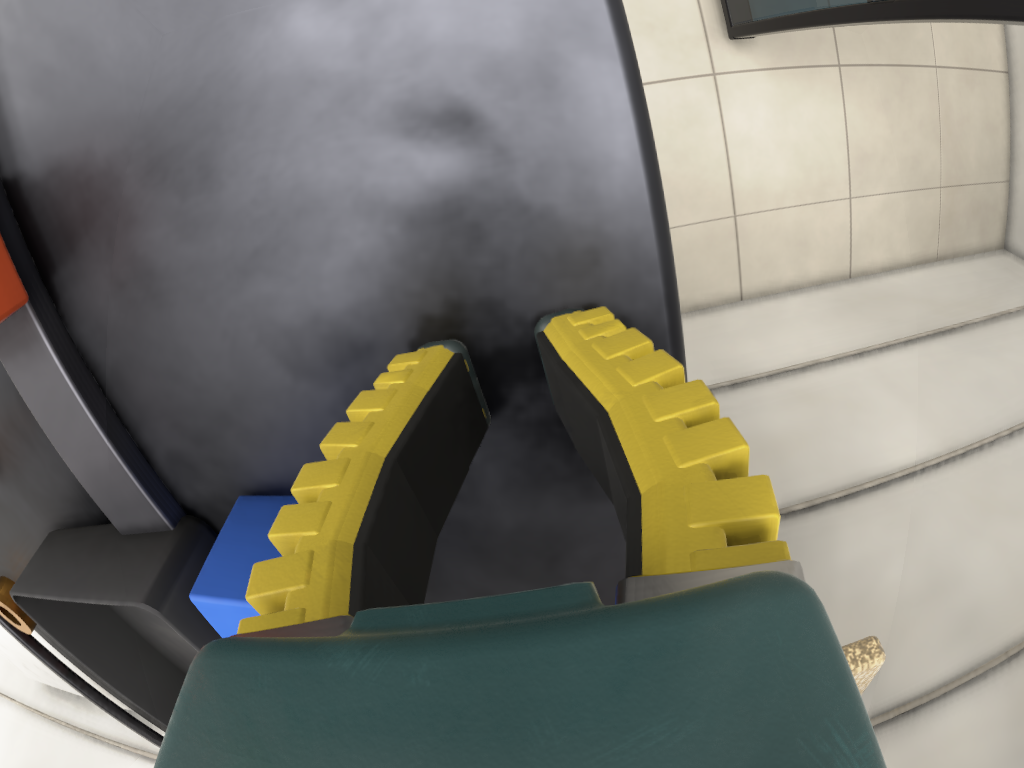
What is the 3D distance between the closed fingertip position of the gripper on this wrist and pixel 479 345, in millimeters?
13

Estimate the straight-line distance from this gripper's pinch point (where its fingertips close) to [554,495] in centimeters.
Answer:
5.3

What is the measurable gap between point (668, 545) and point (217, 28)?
0.15 m

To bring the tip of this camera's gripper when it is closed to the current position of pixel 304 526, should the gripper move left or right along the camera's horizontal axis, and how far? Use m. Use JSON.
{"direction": "left", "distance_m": 0.037}

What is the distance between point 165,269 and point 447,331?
8.9cm

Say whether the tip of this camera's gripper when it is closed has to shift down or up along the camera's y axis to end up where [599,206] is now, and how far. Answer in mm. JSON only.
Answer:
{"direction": "up", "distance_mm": 42}

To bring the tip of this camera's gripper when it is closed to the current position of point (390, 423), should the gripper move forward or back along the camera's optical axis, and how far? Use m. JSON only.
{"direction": "back", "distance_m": 0.031}

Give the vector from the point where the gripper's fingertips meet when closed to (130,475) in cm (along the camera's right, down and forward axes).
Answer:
(-14.5, 3.6, 1.7)

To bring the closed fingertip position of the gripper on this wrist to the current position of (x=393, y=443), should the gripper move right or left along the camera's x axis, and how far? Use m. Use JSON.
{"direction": "left", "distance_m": 0.024}

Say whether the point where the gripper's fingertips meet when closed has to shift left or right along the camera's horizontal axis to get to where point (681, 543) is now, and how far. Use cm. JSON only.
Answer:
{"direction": "right", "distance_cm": 2.3}

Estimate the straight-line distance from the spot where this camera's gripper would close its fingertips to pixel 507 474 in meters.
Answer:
0.04

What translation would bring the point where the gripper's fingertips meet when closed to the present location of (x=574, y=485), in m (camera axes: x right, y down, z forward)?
(0.021, 0.035, 0.029)

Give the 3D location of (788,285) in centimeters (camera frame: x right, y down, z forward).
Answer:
(63.3, -22.6, 105.4)

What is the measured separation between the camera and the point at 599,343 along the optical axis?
0.369 feet

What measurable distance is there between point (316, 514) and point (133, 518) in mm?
151

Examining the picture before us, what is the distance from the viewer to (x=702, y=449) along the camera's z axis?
3.01 inches

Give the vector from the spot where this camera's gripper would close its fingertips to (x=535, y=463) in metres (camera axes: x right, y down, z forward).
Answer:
(0.008, 0.027, 0.024)

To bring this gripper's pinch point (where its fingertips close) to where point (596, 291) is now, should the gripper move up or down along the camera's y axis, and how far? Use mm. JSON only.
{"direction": "up", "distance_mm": 23}

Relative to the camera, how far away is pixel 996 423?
0.56 meters

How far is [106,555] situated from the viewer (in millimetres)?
167
